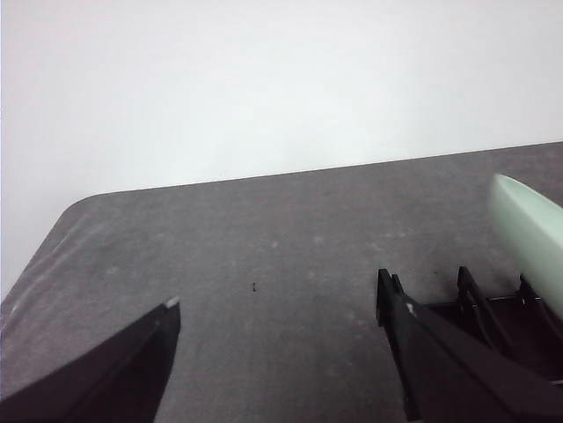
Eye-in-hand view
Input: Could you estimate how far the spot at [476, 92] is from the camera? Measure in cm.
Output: 69cm
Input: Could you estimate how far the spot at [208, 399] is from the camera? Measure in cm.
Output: 41cm
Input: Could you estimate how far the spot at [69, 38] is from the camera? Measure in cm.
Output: 62cm
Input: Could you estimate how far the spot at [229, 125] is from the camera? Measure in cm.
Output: 71cm
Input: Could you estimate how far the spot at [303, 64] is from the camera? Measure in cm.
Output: 65cm
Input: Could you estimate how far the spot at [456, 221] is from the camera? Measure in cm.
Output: 59cm
